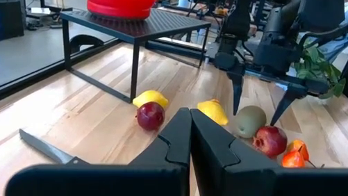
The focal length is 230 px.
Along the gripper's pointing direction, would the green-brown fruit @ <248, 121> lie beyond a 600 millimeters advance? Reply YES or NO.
NO

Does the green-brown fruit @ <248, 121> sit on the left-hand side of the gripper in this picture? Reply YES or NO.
NO

